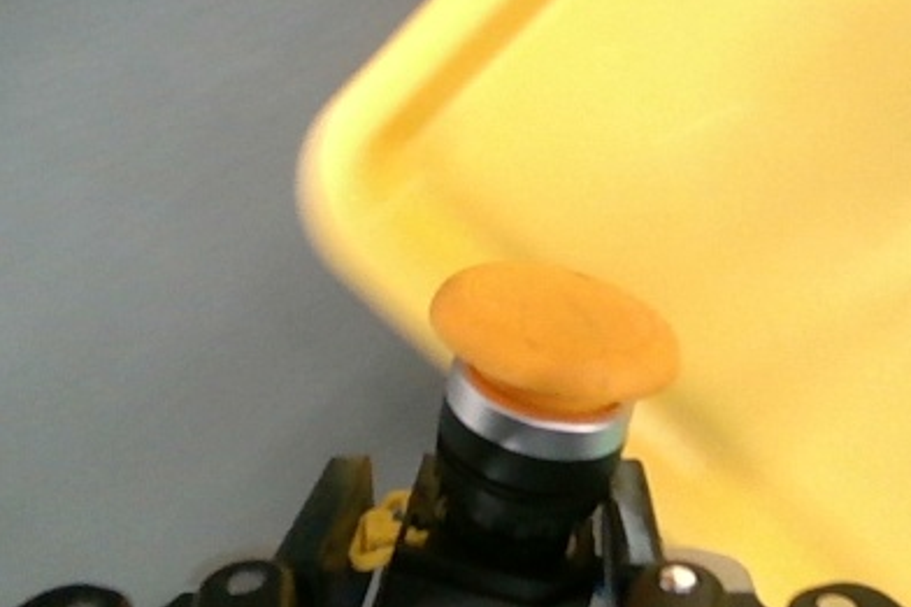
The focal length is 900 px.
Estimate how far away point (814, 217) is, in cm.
28.4
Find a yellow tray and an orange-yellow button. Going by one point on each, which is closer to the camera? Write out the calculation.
Yellow tray: pixel (881, 3), depth ≈ 26.2 cm
Orange-yellow button: pixel (551, 338), depth ≈ 13.3 cm
Compare the depths: 13.3 < 26.2
Answer: orange-yellow button
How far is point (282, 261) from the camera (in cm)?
30.1
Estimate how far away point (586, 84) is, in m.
0.274
